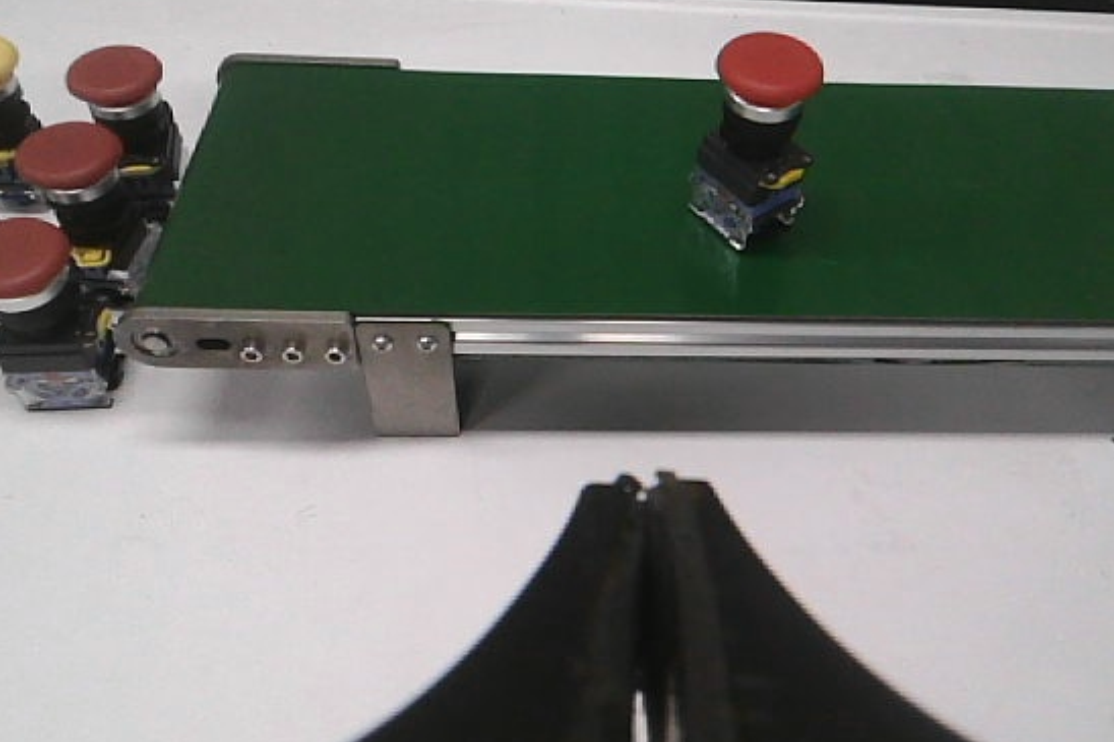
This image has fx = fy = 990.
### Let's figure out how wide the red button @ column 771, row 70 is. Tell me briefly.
3.6cm or so.

